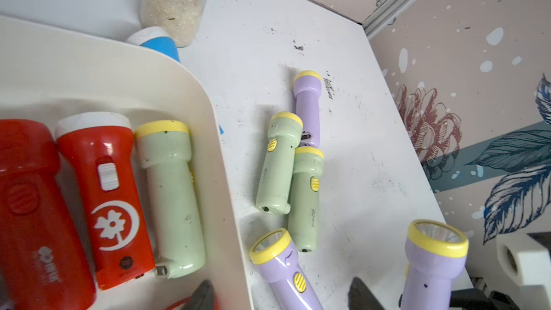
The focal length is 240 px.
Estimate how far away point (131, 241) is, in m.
0.171
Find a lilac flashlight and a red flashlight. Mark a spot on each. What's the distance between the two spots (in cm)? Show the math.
Lilac flashlight: pixel (273, 252), depth ≈ 22.8 cm
Red flashlight: pixel (94, 135), depth ≈ 16.7 cm
Gap across the image ≈ 16.0 cm
Depth gap = 22.8 - 16.7 = 6.1 cm
Distance = √(gap across the image² + depth gap²) = √(16.0² + 6.1²) = 17.1 cm
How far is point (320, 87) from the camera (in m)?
0.383
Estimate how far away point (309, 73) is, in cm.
37.7
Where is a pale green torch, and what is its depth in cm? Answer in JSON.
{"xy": [162, 137], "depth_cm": 19.8}
